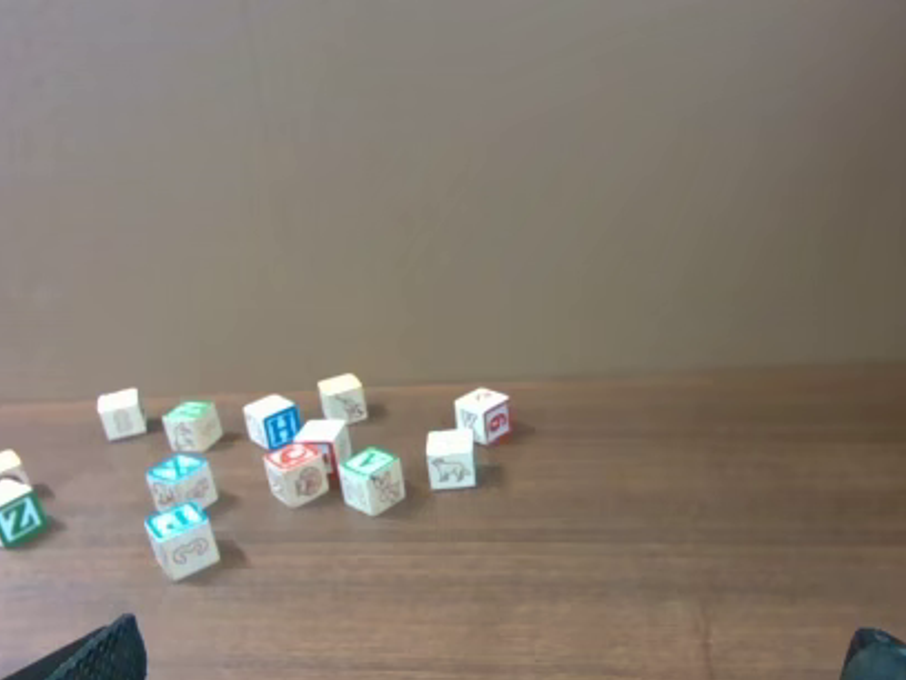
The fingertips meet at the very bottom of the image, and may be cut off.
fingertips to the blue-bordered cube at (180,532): 0.364 m
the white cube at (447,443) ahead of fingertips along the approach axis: 0.346 m
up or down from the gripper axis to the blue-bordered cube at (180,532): Down
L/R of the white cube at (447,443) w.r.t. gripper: Left
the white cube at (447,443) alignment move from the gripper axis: 0.032 m left, then 0.152 m down
